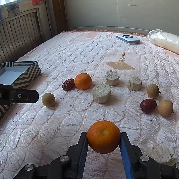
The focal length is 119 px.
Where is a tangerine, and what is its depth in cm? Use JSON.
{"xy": [103, 136], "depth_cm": 10.4}
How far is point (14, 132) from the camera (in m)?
0.16
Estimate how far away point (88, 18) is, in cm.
64.6
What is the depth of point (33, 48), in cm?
56.9
